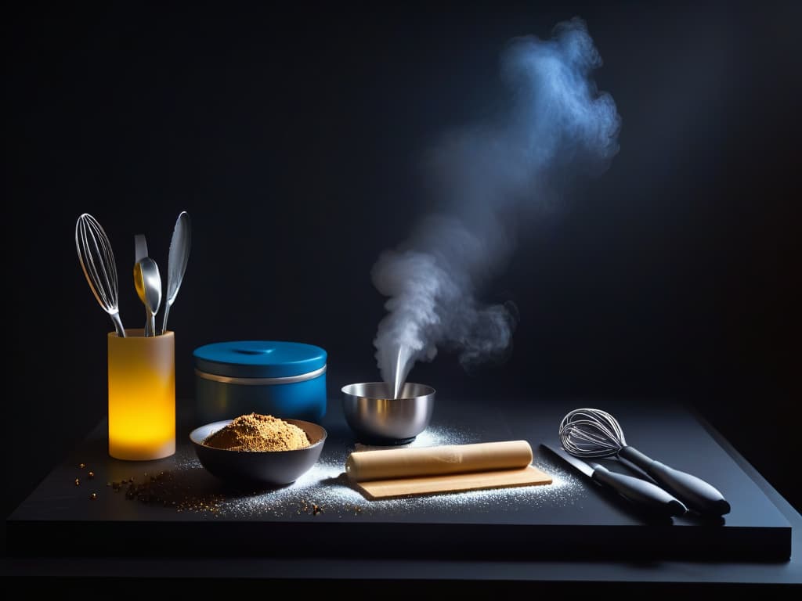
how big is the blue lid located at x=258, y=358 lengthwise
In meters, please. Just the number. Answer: 0.171
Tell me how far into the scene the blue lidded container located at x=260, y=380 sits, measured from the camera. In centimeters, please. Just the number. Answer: 169.4
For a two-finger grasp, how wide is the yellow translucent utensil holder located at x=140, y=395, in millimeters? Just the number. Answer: 82
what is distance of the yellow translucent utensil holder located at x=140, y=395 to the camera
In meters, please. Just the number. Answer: 1.619
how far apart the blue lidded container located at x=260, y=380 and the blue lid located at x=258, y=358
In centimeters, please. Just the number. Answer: 4.3
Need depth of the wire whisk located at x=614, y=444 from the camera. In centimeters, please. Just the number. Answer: 169.2
